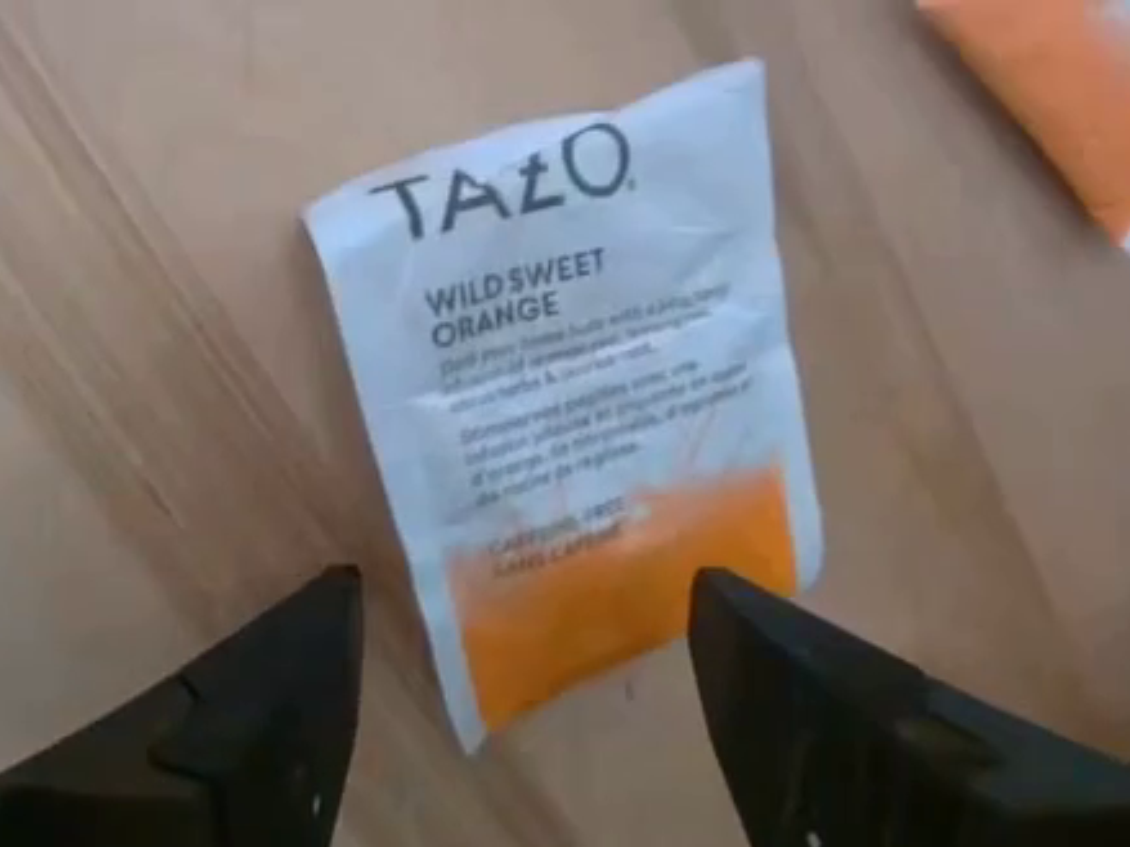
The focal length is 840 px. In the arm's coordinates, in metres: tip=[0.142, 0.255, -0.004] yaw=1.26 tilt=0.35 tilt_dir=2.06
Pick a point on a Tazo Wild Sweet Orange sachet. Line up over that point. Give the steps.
Tazo Wild Sweet Orange sachet: pixel (575, 387)
Going straight down, the gripper lands at: (537, 599)
Error right in the picture ~ 0.005 m
Error up in the picture ~ 0.028 m
Picture right, in the arm's axes = (cos(yaw), sin(yaw)) = (cos(1.26), sin(1.26)) = (0.306, 0.952)
Picture up, in the arm's axes = (-sin(yaw), cos(yaw)) = (-0.952, 0.306)
Move = error right * picture right + error up * picture up = 0.005 * (0.306, 0.952) + 0.028 * (-0.952, 0.306) = (-0.025, 0.013) m
Target = tip + move = (0.142, 0.255) + (-0.025, 0.013) = (0.117, 0.268) m
Distance to move = sqrt((-0.025)**2 + 0.013**2) = 0.028 m
Already lined up (within 0.02 m)? 0.028 >= 0.02, so no
